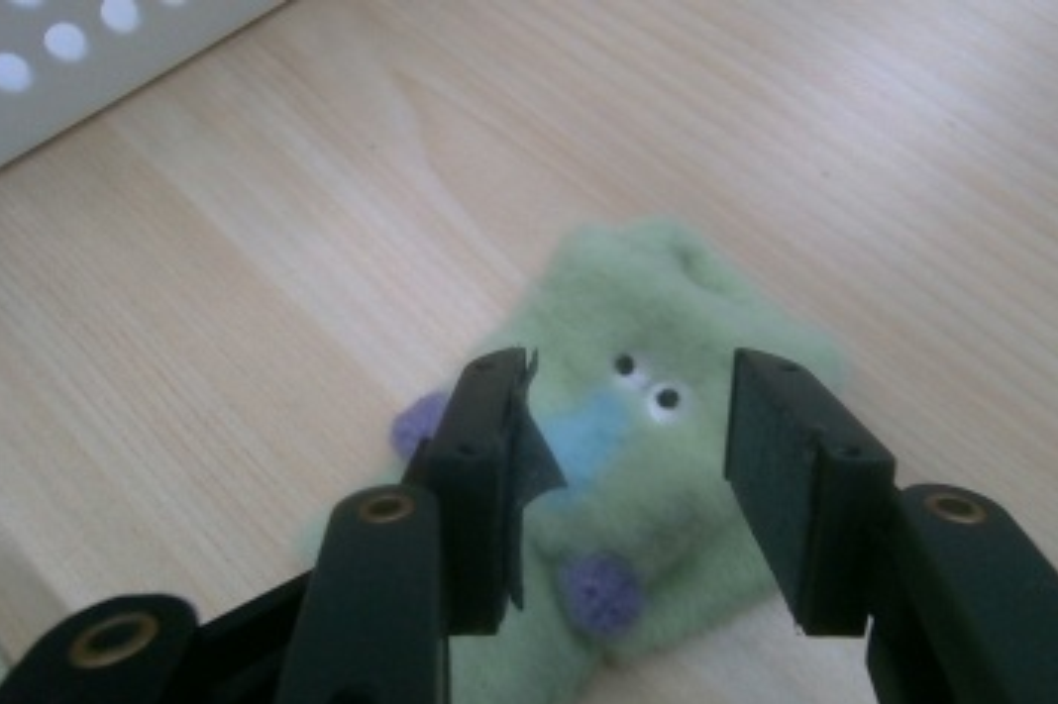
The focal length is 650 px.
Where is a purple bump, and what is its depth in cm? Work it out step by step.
Location: (604, 598)
Edges: (567, 604), (640, 588)
Size in the image = sqrt((640 - 567)**2 + (604 - 588)**2) = 75 px
Real size ~ 1.5 cm
Distance from the camera = focal length * real size / size in the image = 650 * 1.5 / 75 = 13.0 cm
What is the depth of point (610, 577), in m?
0.127
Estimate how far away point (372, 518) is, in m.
0.067
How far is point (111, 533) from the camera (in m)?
0.135
